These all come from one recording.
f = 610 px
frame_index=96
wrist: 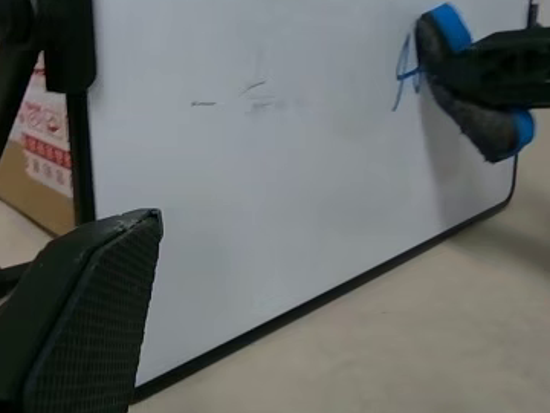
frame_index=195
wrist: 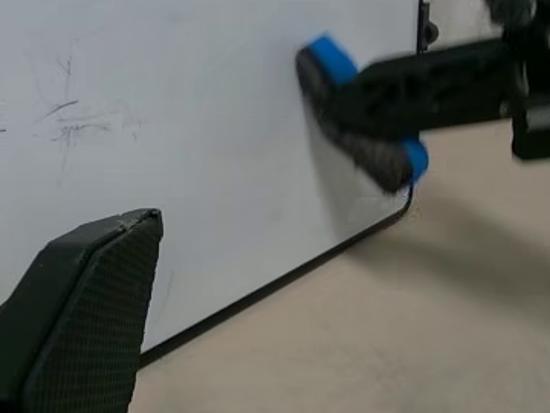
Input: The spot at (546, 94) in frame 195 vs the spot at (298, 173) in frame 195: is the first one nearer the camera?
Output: yes
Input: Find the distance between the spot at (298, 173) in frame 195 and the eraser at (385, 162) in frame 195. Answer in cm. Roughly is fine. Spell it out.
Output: four centimetres
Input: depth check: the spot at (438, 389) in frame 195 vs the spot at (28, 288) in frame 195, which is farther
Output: the spot at (438, 389) in frame 195
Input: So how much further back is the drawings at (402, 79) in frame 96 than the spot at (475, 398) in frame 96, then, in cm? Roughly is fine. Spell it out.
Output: four centimetres
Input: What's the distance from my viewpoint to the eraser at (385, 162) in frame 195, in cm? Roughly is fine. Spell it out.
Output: twenty-two centimetres
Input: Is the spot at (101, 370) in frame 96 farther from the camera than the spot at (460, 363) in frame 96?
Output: no
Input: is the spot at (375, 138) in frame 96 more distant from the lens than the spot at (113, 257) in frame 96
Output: yes
